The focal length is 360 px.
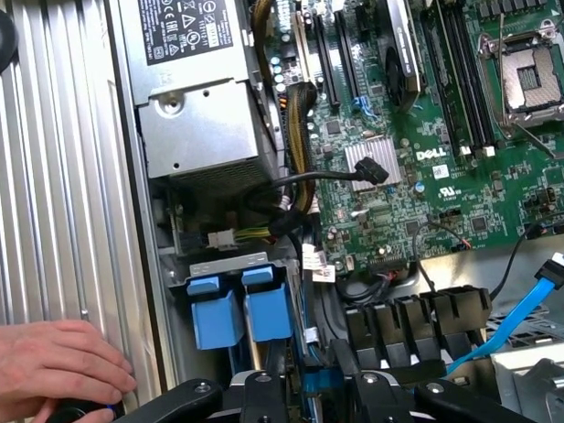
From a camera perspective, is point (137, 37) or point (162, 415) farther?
point (137, 37)

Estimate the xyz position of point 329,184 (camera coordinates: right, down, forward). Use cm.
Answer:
(4.5, -2.6, 34.3)

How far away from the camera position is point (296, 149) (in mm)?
267

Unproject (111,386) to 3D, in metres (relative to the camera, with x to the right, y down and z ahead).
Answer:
(-0.159, 0.164, 0.331)

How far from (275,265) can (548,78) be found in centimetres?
32.1

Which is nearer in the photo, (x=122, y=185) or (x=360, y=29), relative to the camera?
(x=360, y=29)

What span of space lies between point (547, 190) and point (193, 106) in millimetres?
309

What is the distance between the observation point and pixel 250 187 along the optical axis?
27.5cm

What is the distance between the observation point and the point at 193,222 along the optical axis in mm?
240

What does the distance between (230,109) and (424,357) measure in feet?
0.68

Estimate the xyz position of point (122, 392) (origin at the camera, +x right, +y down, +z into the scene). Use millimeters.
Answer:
(-154, 175, 343)

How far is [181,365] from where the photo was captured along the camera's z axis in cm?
20.3

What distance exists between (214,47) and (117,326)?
0.30 metres

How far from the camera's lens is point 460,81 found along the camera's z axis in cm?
33.1

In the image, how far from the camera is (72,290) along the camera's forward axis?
38.1 cm

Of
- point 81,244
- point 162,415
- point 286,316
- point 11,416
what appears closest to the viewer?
point 162,415

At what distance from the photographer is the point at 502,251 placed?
0.34 metres

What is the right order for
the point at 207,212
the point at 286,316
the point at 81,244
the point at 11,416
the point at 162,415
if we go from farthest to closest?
the point at 81,244 > the point at 11,416 > the point at 207,212 > the point at 286,316 > the point at 162,415

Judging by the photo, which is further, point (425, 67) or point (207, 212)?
point (425, 67)

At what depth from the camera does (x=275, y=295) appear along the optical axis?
0.20 m

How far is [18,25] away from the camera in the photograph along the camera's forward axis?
0.41m

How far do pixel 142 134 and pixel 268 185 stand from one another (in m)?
0.10

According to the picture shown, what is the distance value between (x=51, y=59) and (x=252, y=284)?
38.2cm
